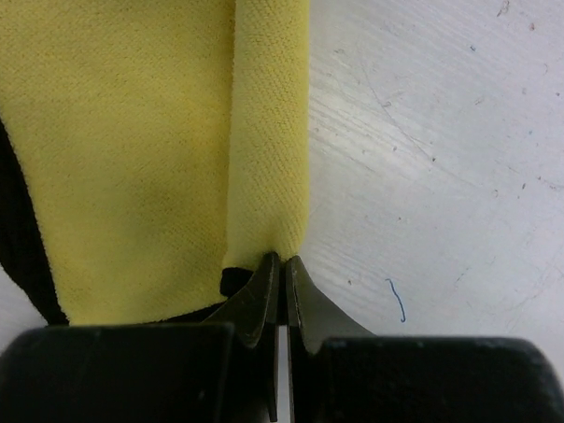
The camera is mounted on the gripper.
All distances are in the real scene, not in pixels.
Input: Kindly provide the distance between the spot at 376,74 and the spot at 214,93. Roughly is fine.
Output: In the real scene, the spot at 376,74 and the spot at 214,93 are separated by 7 cm, point to point.
Input: Has the spot at 376,74 got more than 12 cm of space between it and the camera? Yes or no?
Output: yes
Input: What's the range from the camera to the spot at 291,236? Roughly is fine.
Output: The distance between the camera and the spot at 291,236 comes out to 14 cm.
Input: Camera-wise, the spot at 131,24 or the spot at 506,141, which is closer?
Output: Between the spot at 131,24 and the spot at 506,141, the one that comes first in depth is the spot at 131,24.
Input: Let me know the depth of the spot at 214,93. Roughly is fine.
Output: The distance between the lens and the spot at 214,93 is 14 cm.
Input: How far from the camera would you say the spot at 279,71 is? Roughly is fine.
Output: The camera is separated from the spot at 279,71 by 13 cm.
Input: What distance is the spot at 146,168 from the camera at? Roughly is fine.
Output: The picture puts the spot at 146,168 at a depth of 14 cm.
